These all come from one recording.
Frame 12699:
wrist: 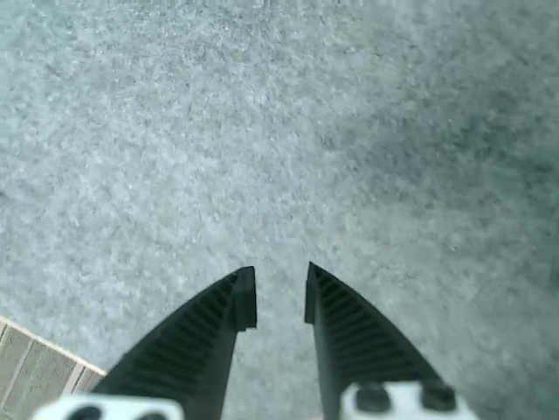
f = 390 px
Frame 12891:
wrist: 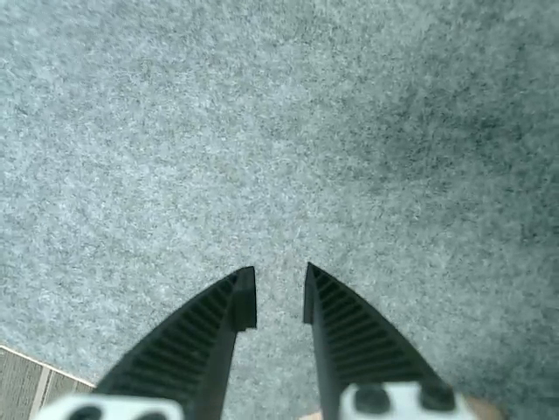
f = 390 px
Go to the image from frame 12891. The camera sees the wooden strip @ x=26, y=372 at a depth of 11 in.
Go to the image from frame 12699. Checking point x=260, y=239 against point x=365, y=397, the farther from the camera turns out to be point x=260, y=239.
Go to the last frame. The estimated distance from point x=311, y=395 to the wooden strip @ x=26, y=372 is 8 in.
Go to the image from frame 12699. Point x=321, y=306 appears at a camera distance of 4 in.
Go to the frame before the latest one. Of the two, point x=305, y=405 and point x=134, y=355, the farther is point x=305, y=405.
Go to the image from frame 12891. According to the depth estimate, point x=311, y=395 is 10 in from the camera.
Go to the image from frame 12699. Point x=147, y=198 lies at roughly 9 in from the camera.
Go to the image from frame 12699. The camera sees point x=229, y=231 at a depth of 9 in.
